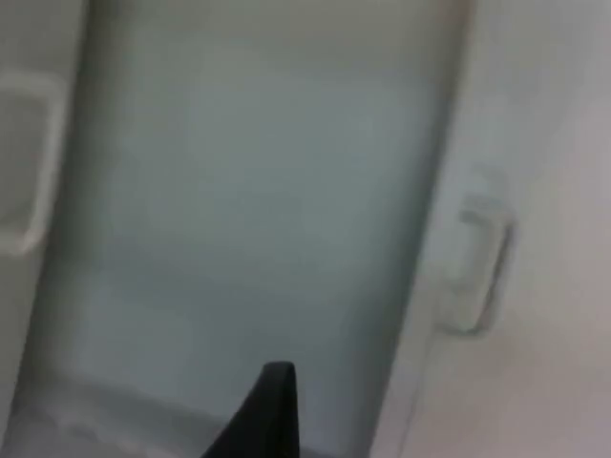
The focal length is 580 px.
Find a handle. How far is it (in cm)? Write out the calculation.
Position in the image: (475, 295)
Edge pixels: (469, 336), (491, 200)
Span in the image = sqrt((491 - 469)^2 + (336 - 200)^2) = 138 px
Physical span ≈ 7.0 cm
Depth = focal length * physical span / span in the image = 580 * 7.0 / 138 = 29.4 cm
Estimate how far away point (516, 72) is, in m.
0.29
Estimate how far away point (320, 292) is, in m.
0.32
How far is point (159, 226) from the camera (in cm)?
35.3
